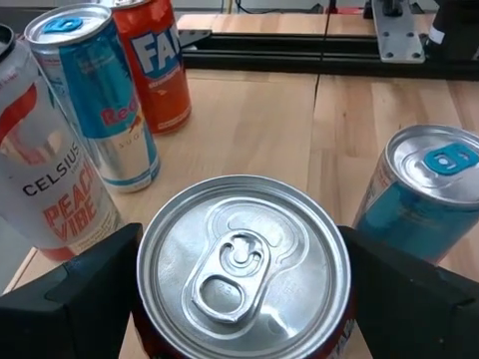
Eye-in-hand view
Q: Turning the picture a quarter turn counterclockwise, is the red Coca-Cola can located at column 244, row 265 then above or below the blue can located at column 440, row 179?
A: below
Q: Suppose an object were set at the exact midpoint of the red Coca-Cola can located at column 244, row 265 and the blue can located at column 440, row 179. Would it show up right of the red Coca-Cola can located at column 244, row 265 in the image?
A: yes
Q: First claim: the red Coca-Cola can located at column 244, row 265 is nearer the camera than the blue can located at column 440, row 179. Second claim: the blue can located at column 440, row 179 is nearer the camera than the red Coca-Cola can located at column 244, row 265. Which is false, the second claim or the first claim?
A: the second claim
